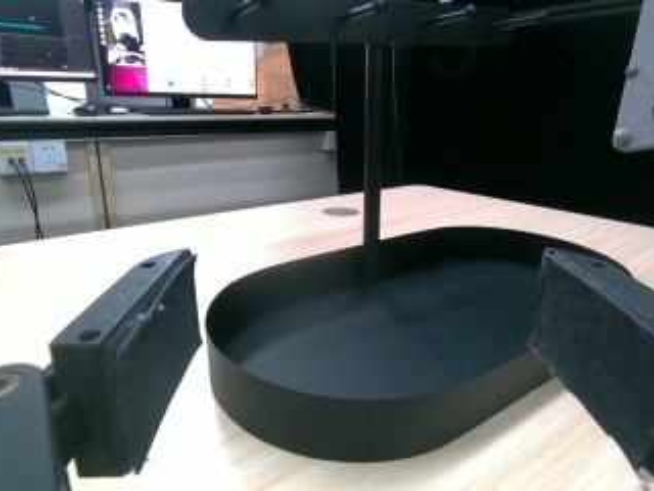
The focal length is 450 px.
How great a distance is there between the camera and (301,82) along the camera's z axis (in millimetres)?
1968

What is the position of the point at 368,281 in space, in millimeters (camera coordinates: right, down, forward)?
(31, 27, 334)

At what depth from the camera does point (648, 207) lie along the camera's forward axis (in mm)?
863

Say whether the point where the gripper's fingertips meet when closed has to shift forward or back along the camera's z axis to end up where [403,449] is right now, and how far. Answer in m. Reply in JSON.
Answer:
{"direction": "forward", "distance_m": 0.064}

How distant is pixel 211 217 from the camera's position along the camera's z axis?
0.548m

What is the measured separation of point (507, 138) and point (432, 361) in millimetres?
1003

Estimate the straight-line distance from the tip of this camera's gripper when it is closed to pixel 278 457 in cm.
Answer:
10.6

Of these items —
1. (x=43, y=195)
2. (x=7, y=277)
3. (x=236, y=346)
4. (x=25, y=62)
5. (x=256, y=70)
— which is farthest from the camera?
(x=256, y=70)

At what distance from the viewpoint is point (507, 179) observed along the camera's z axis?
3.688 feet

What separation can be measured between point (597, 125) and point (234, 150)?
1096 mm

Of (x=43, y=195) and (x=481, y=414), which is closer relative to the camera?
(x=481, y=414)

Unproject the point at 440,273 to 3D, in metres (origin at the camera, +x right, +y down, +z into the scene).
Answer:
(0.093, 0.023, 0.364)

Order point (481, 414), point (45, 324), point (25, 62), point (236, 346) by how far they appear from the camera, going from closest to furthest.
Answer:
point (481, 414) → point (236, 346) → point (45, 324) → point (25, 62)

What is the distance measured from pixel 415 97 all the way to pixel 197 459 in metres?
1.365

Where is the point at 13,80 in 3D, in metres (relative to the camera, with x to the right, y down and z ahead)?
(-1.038, -0.545, 1.442)

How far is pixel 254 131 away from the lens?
1.485m

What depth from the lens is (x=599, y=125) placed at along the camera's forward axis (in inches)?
35.98

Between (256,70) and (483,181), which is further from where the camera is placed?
(256,70)

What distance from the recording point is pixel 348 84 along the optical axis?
5.398 feet

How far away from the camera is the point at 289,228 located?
506 millimetres

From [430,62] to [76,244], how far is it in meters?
1.124

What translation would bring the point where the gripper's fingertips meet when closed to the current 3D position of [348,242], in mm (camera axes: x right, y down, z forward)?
(14, -11, 345)

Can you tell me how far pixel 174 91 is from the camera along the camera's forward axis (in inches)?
66.74

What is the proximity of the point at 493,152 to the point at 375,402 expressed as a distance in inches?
43.49

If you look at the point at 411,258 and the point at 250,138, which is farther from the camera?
the point at 250,138

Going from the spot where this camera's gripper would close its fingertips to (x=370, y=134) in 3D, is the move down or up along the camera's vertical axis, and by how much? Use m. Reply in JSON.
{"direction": "up", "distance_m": 0.083}

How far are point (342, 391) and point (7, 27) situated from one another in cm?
173.1
